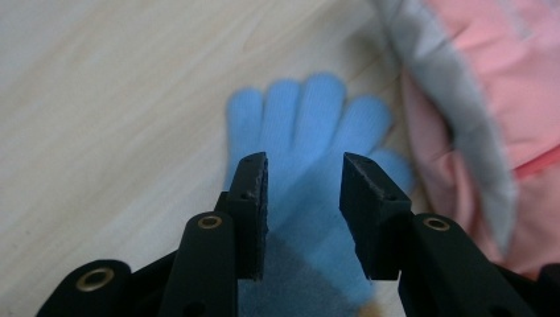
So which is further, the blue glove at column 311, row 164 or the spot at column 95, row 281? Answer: the blue glove at column 311, row 164
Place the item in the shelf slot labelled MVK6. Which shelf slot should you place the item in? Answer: Slot MVK6.
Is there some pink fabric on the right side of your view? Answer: Yes, there is.
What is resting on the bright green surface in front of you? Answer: The surface isn't green; it's pale beige.
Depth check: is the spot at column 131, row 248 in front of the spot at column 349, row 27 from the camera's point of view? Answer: yes
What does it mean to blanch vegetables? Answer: Boil them briefly, then cool them quickly.
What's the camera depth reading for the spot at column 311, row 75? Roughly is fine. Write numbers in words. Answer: six inches
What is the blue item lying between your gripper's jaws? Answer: A glove.
